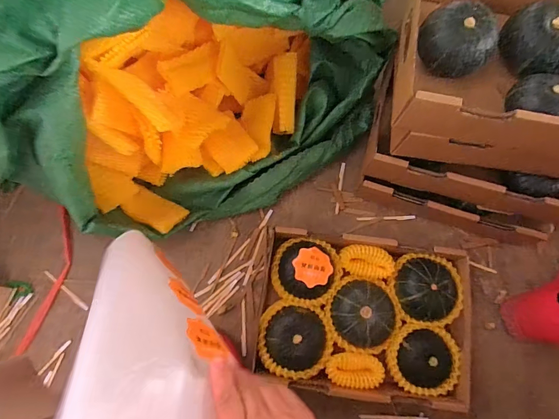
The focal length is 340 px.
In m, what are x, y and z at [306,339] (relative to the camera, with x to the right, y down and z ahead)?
(0.039, 0.189, 0.498)

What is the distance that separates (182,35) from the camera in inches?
23.23

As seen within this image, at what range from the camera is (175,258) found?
580 millimetres

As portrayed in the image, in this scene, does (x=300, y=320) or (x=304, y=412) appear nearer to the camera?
(x=304, y=412)

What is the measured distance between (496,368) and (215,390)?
0.49 m

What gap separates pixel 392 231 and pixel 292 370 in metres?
0.29

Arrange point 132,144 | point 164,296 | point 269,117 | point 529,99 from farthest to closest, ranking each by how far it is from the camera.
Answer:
point 269,117 → point 132,144 → point 529,99 → point 164,296

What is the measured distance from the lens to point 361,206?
2.039ft

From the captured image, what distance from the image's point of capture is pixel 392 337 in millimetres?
521

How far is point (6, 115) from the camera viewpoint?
1.319 ft

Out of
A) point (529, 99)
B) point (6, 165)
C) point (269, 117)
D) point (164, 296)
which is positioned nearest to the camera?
point (164, 296)

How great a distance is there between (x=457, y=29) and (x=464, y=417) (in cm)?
55.0

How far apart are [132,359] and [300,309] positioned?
29.8 centimetres

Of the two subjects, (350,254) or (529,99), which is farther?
(350,254)

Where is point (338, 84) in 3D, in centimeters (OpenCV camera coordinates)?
(10.0, -21.0, 57.4)

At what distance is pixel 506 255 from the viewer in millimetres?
619

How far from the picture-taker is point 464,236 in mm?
602

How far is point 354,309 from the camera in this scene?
1.668ft

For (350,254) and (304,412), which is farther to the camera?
(350,254)

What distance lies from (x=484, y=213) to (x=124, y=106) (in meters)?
0.59

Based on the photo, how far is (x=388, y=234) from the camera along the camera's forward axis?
61.7 cm

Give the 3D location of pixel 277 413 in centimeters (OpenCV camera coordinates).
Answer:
(-0.2, 15.1, 25.3)

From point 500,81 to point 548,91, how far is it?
0.07 meters
